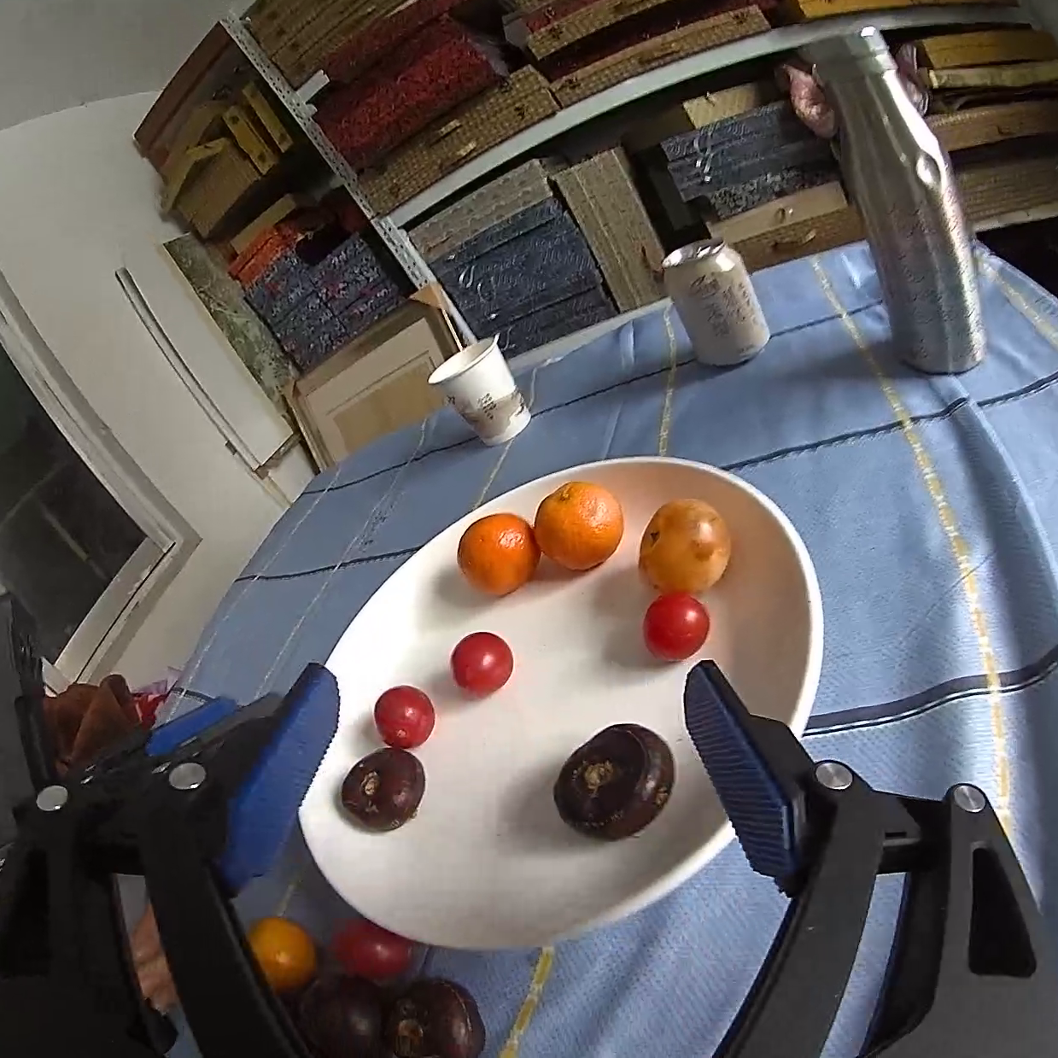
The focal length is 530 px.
Q: If a sheet were pulled sideways across the picture so it covered the paper cup before the metal bottle at 897,173, which side would it come from, right or left?
(a) right
(b) left
A: (b)
Q: If the metal bottle at 897,173 is struck on the side facing toward the paper cup, which way does it get knocked from the camera's view, left or right?
(a) right
(b) left
A: (a)
Q: If the photo is rotated 90 degrees clockwise, which ends up farther left: the orange at 579,523 or the metal bottle at 897,173?
(a) the orange
(b) the metal bottle
A: (a)
